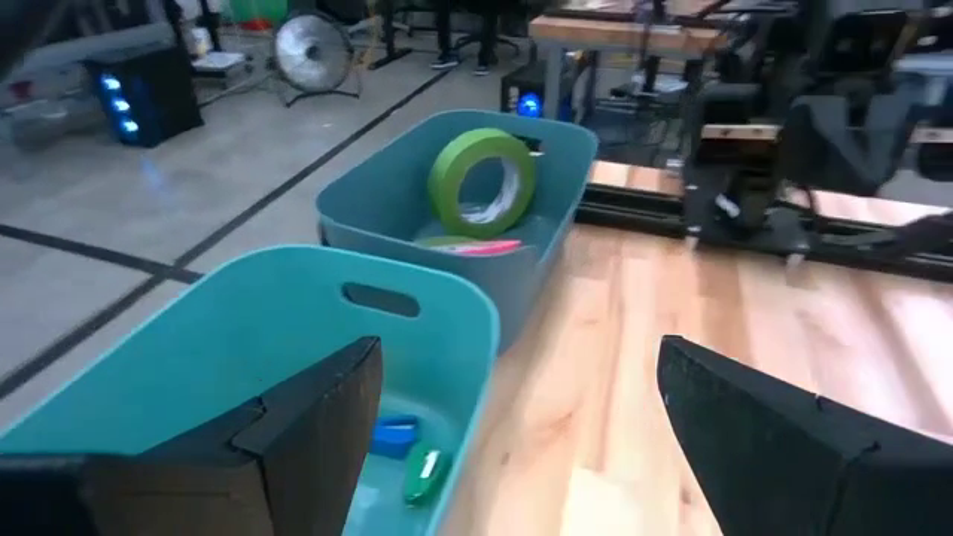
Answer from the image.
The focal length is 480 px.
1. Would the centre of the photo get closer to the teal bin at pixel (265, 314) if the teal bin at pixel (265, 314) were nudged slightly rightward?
yes
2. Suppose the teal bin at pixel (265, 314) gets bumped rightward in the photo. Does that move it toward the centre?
yes
